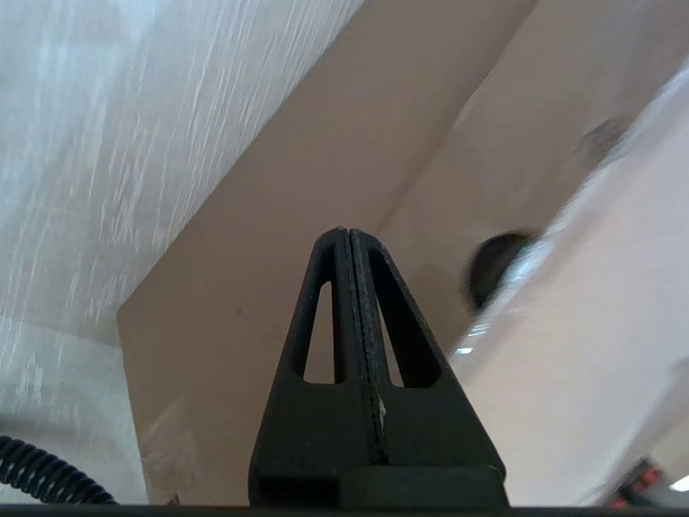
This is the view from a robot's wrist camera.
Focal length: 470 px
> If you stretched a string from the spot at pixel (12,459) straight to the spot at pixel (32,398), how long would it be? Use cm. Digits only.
3.4
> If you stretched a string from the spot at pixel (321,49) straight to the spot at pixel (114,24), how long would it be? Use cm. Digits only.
9.1
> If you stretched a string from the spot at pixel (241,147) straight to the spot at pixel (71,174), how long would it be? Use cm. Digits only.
8.0
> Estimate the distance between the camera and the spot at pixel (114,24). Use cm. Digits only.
18.1
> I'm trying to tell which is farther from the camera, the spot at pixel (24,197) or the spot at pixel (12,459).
spot at pixel (12,459)
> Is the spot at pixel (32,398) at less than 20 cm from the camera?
no
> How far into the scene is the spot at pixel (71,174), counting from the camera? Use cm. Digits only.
20.4
